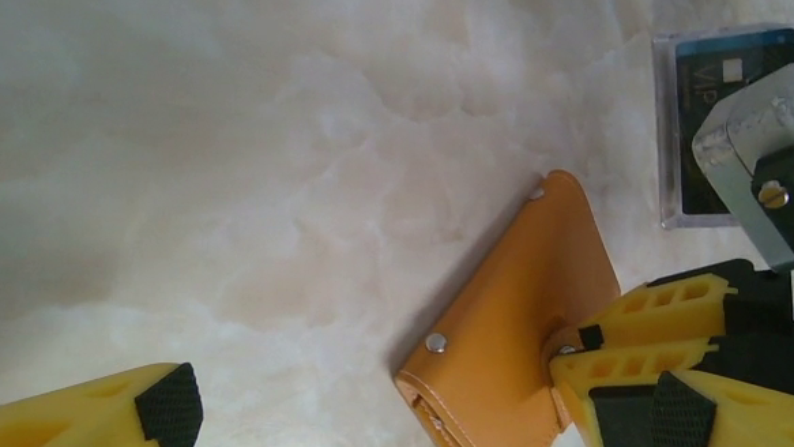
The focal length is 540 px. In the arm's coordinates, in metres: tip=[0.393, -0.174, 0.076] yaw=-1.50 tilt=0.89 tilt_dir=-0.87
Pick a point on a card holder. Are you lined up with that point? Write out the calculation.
Card holder: pixel (518, 303)
Spot straight below the gripper: (260, 334)
Offset right in the picture ≈ 0.091 m
Offset up in the picture ≈ -0.001 m
Picture right, in the arm's axes = (cos(yaw), sin(yaw)) = (cos(-1.50), sin(-1.50)) = (0.071, -0.997)
Picture up, in the arm's axes = (-sin(yaw), cos(yaw)) = (0.997, 0.071)
Move = offset right · picture right + offset up · picture up = 0.091 · (0.071, -0.997) + (-0.001) · (0.997, 0.071) = (0.005, -0.091) m
Target = tip + move = (0.393, -0.174) + (0.005, -0.091) = (0.398, -0.265) m
Length of the move = √(0.005² + (-0.091)²) = 0.091 m
Lined up (within 0.02 m)? 0.091 ≥ 0.02, so no
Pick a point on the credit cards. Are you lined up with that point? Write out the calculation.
Credit cards: pixel (700, 85)
Spot straight below the gripper: (260, 334)
Offset right in the picture ≈ 0.232 m
Offset up in the picture ≈ 0.097 m
Picture right, in the arm's axes = (cos(yaw), sin(yaw)) = (cos(-1.50), sin(-1.50)) = (0.071, -0.997)
Picture up, in the arm's axes = (-sin(yaw), cos(yaw)) = (0.997, 0.071)
Move = offset right · picture right + offset up · picture up = 0.232 · (0.071, -0.997) + 0.097 · (0.997, 0.071) = (0.113, -0.224) m
Target = tip + move = (0.393, -0.174) + (0.113, -0.224) = (0.506, -0.398) m
Length of the move = √(0.113² + (-0.224)²) = 0.251 m
Lined up (within 0.02 m)? 0.251 ≥ 0.02, so no
